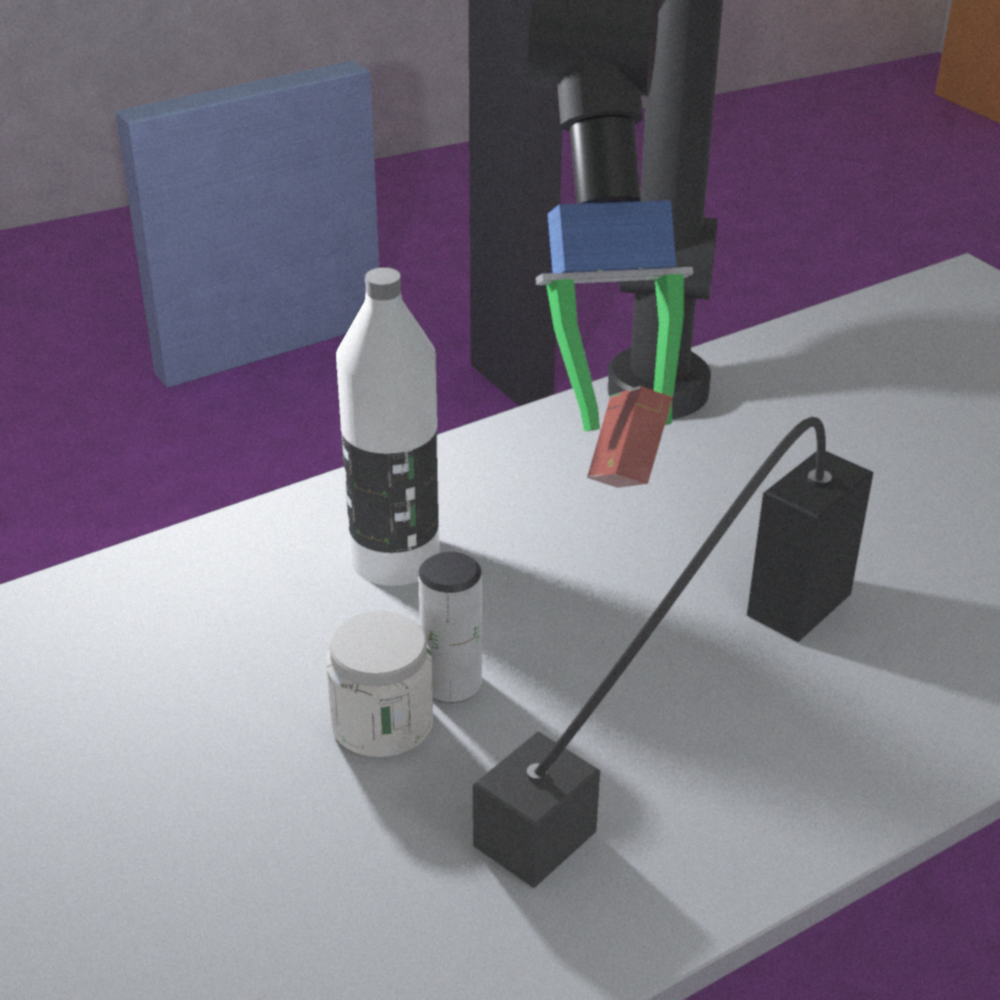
Would the can at x=452, y=623 make it through a 0.07m-wide passage?
=> yes
How wide does the jar at x=380, y=684 measure (m)?
=> 0.08m
Am I right that the bottle at x=389, y=436 is wider than 0.06m?
=> yes
